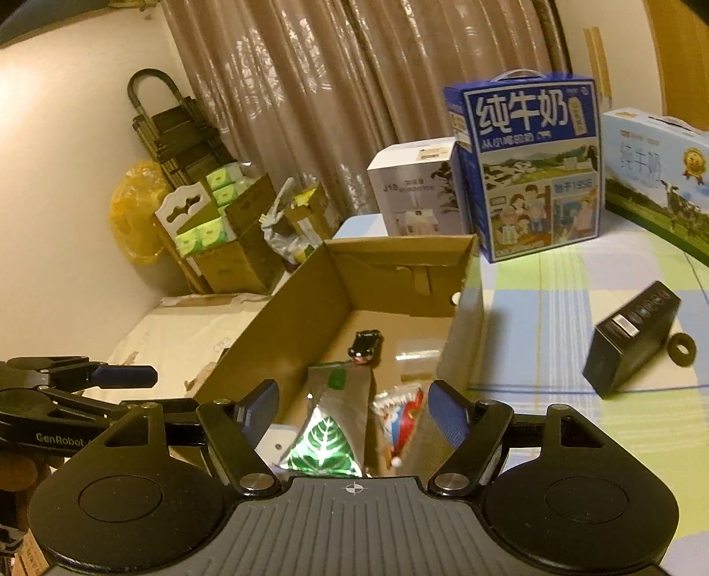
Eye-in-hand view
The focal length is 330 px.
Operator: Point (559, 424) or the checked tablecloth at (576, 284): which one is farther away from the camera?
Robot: the checked tablecloth at (576, 284)
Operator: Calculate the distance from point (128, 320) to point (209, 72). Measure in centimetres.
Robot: 144.3 cm
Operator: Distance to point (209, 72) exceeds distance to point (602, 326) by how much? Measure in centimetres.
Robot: 116.0 cm
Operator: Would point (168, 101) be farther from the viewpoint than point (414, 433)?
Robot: yes
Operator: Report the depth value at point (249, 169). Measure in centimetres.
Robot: 136.3 cm
